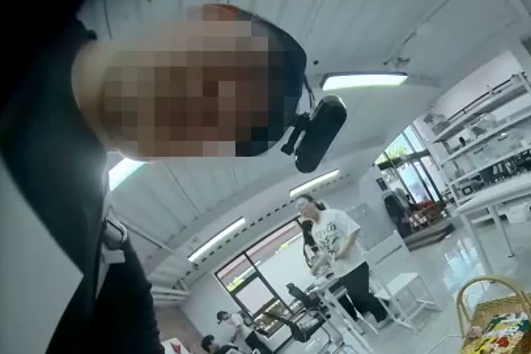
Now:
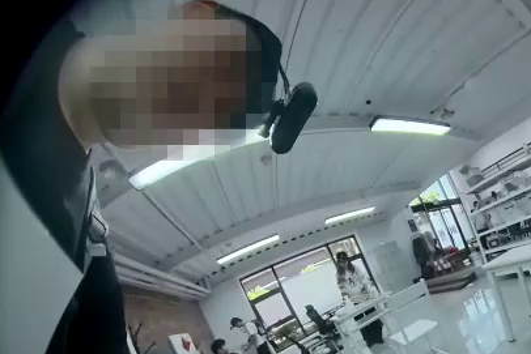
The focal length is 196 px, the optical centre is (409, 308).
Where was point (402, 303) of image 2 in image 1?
[379, 258]
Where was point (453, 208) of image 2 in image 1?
[422, 161]
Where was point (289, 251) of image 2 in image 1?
[259, 233]
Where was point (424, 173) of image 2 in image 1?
[386, 126]
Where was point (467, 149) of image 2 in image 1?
[429, 97]
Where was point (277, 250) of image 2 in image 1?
[246, 234]
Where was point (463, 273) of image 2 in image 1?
[440, 225]
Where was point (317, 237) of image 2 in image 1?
[284, 212]
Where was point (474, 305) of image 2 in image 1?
[455, 256]
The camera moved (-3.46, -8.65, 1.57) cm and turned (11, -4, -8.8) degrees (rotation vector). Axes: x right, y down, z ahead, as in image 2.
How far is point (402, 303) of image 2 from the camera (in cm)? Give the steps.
In image 1: (379, 258)
Lens distortion: small
Corrected for the turn = (379, 258) rotated by (-11, 4, 8.8) degrees = (398, 294)
Shift in y = 294 − 303 = -9 px, too small to triangulate
Depth ≈ 153.8 cm
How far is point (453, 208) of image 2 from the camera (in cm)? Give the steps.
In image 1: (422, 161)
Lens distortion: too large to triangulate
Depth ≈ 548.1 cm
